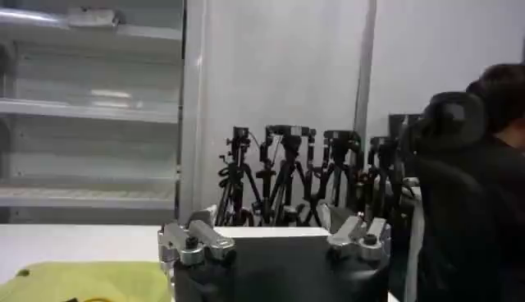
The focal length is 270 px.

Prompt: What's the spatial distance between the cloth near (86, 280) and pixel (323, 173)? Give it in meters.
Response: 1.25 m

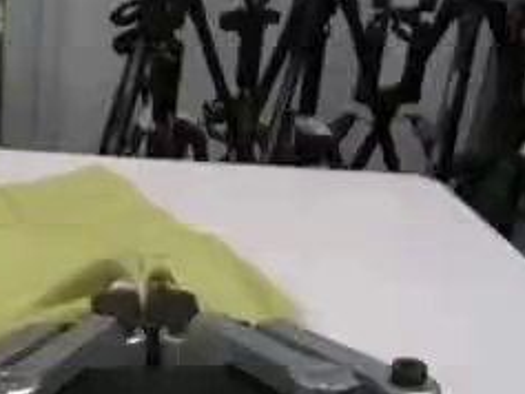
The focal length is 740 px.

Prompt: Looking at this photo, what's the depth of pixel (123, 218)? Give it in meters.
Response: 0.53 m

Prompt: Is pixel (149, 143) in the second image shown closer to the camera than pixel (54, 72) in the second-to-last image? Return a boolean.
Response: True

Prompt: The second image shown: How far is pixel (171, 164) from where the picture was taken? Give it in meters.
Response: 0.66 m

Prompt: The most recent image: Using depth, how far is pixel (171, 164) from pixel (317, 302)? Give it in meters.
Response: 0.24 m

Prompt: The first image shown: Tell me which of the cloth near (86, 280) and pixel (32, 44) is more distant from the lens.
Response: Pixel (32, 44)

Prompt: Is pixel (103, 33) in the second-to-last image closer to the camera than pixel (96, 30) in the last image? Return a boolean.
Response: True

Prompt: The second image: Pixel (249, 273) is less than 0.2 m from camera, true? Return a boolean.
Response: False

